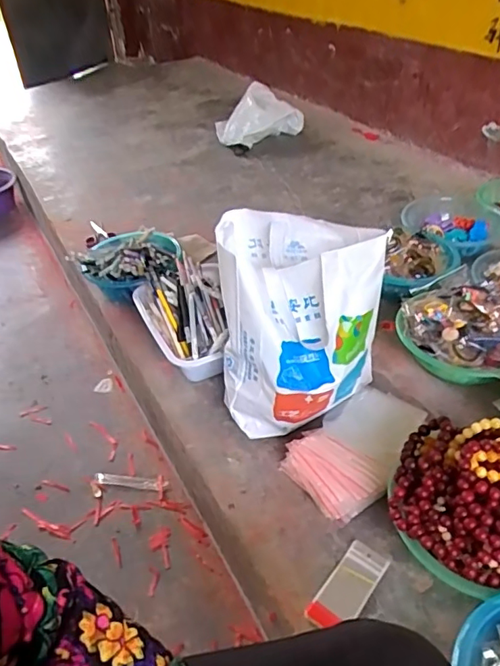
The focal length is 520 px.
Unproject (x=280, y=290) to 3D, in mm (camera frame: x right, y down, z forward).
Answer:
(45, -64, 783)

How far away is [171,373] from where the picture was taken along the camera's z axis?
993 mm

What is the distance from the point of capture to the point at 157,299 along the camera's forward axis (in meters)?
1.010

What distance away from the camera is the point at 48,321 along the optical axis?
59.69 inches

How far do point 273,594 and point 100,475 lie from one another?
512mm

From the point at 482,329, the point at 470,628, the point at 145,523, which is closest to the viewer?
the point at 470,628

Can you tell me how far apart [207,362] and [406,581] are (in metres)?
0.461

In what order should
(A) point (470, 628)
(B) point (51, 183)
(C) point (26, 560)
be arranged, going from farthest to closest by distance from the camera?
1. (B) point (51, 183)
2. (A) point (470, 628)
3. (C) point (26, 560)

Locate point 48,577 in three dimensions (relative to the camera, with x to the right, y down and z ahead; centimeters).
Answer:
(-12.7, 15.5, 32.9)

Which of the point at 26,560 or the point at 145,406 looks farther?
the point at 145,406

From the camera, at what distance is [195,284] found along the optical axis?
1020 millimetres

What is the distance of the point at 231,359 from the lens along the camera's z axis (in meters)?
0.837

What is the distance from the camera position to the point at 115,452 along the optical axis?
1.107 m

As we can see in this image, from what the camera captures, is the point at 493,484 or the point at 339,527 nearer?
the point at 493,484

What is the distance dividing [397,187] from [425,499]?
42.12 inches

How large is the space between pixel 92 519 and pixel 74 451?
18.1cm

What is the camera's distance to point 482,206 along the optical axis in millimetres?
1240

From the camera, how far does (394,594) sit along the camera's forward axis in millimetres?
656

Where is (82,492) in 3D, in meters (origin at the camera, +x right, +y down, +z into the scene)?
(-0.332, 0.316, 1.033)

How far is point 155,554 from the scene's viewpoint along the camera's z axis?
3.016ft

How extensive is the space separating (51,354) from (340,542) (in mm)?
964

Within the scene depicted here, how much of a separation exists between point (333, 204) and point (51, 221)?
906 millimetres

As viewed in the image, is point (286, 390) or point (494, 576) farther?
point (286, 390)
